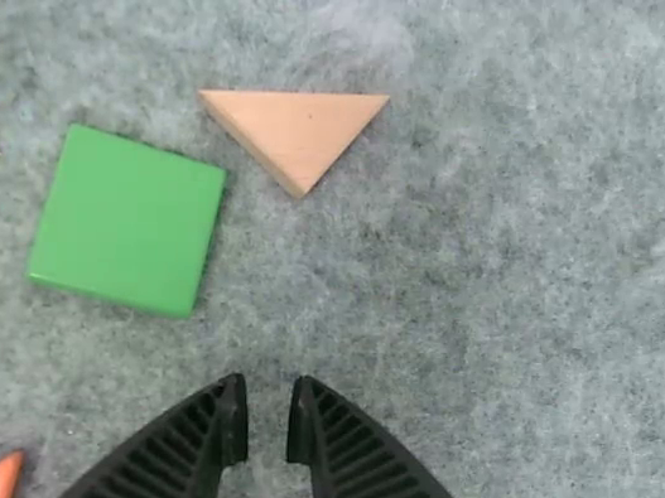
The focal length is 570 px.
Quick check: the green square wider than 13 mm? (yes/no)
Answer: Yes.
